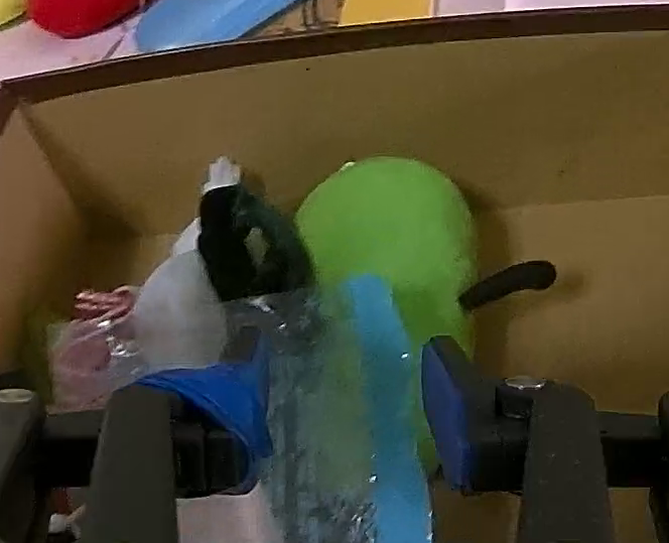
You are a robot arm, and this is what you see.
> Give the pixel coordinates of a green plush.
(396,222)
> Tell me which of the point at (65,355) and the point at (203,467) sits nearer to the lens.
point at (203,467)
